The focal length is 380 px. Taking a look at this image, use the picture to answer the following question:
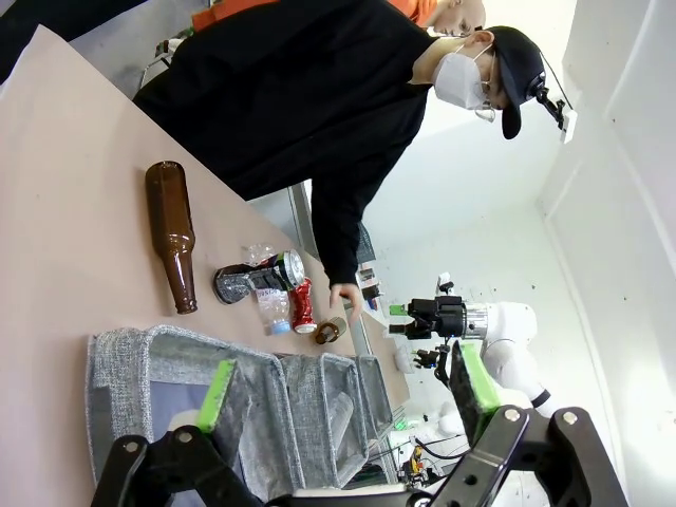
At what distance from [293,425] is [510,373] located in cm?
49.7

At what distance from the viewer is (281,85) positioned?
0.651 metres

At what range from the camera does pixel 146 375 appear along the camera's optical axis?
0.254m

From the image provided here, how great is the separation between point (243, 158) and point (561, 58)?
2.299 m

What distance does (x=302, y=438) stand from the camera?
52.5 centimetres

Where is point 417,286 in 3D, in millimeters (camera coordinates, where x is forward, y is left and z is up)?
(3934, -825, -282)

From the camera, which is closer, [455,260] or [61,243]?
[61,243]

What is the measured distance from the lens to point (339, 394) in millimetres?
795

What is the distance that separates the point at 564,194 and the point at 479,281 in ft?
4.136

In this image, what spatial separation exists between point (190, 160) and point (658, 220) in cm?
238.5

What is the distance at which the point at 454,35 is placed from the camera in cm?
110.6

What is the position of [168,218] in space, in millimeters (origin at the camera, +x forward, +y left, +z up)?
(433, 208, 51)

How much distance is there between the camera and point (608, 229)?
231.5cm

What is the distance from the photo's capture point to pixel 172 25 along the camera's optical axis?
2.173m

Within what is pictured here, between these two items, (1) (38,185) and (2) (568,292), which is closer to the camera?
(1) (38,185)

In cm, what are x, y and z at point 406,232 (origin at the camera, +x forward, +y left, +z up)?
(383.8, -68.4, 27.3)

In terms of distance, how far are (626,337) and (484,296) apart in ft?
5.019

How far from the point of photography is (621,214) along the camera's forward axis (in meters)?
2.080

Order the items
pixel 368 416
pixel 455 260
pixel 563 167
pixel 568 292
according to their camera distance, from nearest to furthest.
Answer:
1. pixel 368 416
2. pixel 563 167
3. pixel 568 292
4. pixel 455 260

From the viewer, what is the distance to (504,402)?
3.88 inches

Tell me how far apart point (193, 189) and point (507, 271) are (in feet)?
11.805

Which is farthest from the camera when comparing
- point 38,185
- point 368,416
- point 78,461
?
point 368,416

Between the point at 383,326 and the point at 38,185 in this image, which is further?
the point at 383,326
